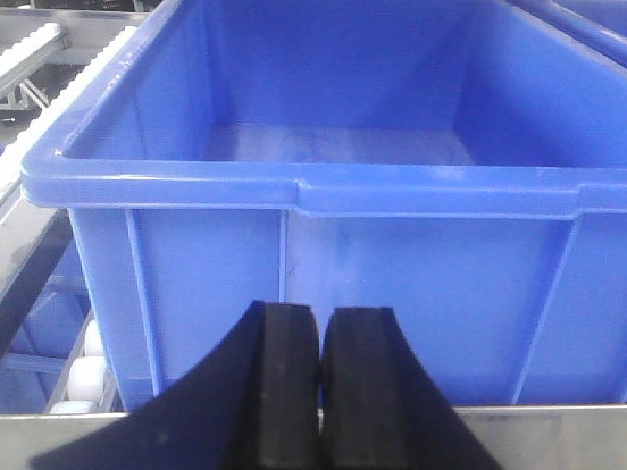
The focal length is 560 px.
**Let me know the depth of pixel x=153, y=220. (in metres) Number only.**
0.255

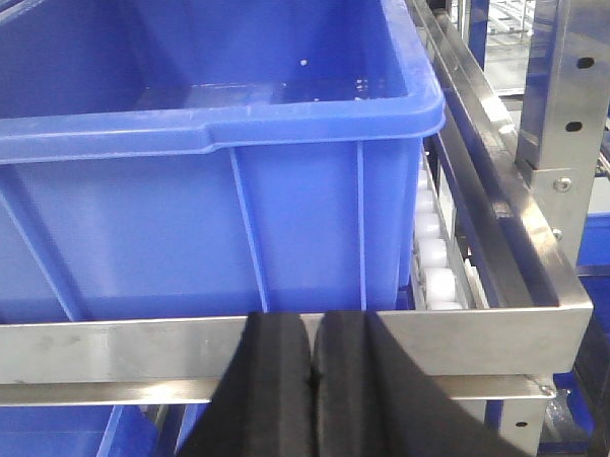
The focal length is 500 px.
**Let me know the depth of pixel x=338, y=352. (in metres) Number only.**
0.097

